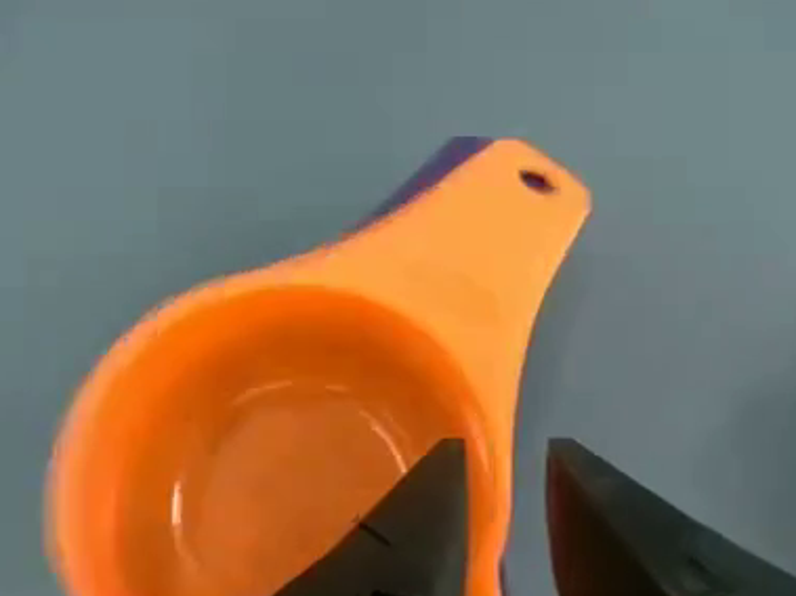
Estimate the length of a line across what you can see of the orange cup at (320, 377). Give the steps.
Actual size ≈ 7.9 cm
Endpoints: (99, 361), (516, 393)
Size in the image = √((516 - 99)² + (393 - 361)²) = 418 px
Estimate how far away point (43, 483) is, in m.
0.182
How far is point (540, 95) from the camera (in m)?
0.223
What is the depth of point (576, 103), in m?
0.223
